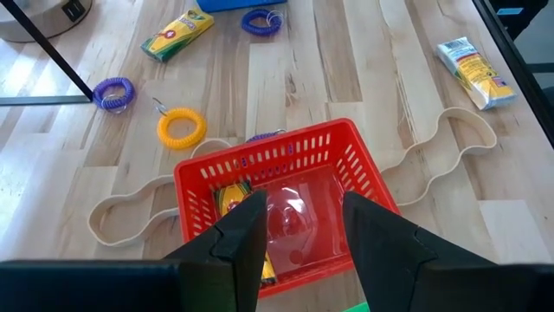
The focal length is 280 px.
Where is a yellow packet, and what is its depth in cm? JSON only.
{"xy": [162, 46], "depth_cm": 35.0}
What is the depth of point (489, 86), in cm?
29.5
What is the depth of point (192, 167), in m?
0.23
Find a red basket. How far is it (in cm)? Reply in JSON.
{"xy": [312, 163], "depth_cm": 27.3}
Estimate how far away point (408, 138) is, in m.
0.29
